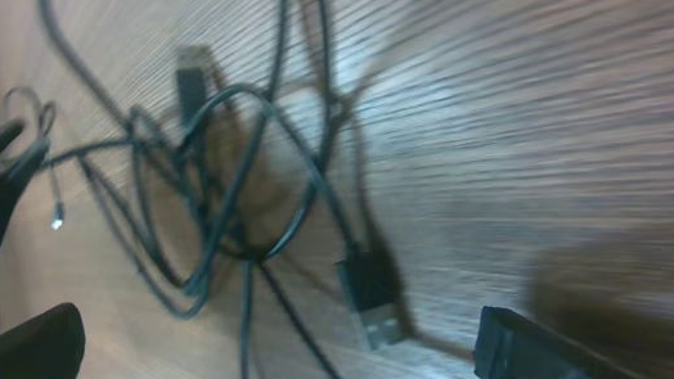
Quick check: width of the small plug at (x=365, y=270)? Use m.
0.015
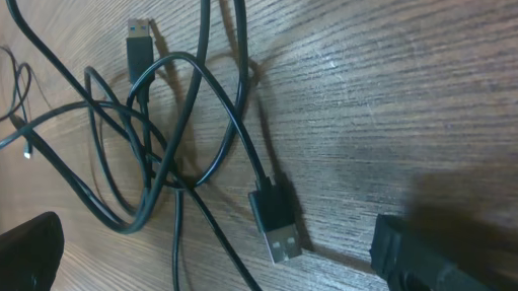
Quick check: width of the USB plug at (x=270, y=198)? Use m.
0.014
